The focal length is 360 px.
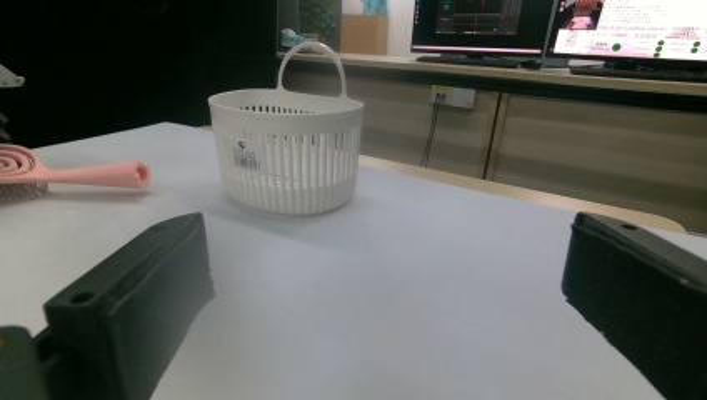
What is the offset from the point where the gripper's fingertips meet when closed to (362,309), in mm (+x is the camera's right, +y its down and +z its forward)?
(-2, 66, 126)

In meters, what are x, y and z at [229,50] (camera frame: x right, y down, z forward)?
(-0.465, -0.558, 1.356)

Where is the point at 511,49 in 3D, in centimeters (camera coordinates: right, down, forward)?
(70.1, -66.6, 159.8)

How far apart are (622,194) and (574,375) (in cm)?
142.7

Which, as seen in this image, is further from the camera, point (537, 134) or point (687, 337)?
point (537, 134)

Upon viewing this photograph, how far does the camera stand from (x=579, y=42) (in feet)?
4.78

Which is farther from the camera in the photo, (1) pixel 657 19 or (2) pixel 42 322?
(1) pixel 657 19

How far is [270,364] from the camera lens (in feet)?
0.65

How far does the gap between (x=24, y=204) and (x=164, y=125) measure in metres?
0.33

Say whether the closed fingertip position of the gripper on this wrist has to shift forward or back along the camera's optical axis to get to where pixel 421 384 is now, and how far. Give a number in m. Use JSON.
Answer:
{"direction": "forward", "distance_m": 0.076}

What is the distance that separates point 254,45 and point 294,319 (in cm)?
134.4

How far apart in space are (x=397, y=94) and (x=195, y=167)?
3.978 feet

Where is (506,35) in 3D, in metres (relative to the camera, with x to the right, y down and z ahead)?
(0.676, -0.722, 1.592)

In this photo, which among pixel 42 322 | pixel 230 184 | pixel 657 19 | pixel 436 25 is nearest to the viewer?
pixel 42 322

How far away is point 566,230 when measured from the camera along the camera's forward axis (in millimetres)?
343

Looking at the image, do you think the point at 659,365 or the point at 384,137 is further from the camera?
the point at 384,137

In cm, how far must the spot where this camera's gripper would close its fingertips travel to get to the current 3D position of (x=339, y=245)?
20.1

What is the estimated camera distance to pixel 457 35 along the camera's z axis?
169.5cm

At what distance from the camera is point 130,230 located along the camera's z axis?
318mm

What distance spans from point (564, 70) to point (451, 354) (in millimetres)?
1544

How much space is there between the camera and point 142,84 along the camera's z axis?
1.21 metres

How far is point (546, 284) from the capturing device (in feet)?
0.88

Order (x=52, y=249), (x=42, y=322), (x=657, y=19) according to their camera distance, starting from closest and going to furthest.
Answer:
(x=42, y=322), (x=52, y=249), (x=657, y=19)

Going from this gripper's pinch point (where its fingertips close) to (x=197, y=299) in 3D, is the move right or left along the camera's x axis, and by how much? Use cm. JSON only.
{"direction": "left", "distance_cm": 4.2}

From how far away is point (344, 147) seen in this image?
34.3cm

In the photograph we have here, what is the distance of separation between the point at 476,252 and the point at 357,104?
18.4 cm

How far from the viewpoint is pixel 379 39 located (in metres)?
4.27
